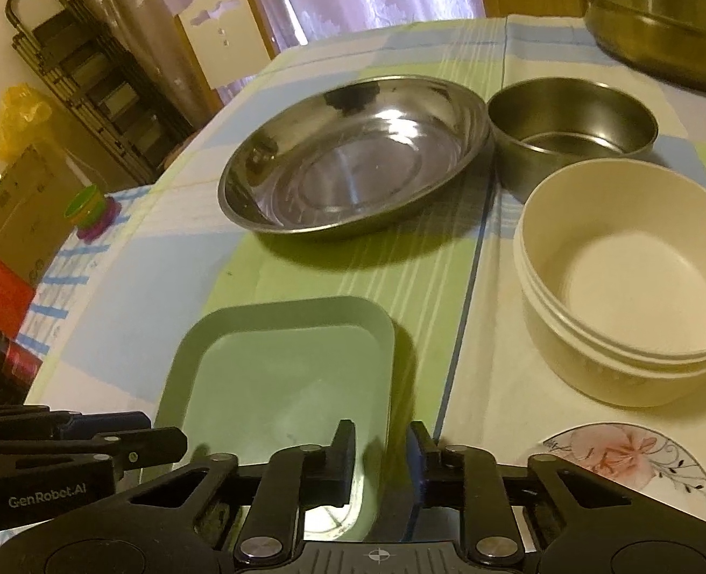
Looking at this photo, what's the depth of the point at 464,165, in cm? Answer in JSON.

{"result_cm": 22.9}

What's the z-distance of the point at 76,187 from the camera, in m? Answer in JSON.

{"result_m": 1.446}

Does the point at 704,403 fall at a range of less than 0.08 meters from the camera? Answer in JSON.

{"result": false}

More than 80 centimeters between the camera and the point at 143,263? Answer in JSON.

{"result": false}

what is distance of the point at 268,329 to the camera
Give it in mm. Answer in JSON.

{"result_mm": 242}

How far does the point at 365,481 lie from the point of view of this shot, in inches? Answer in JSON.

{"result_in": 6.5}

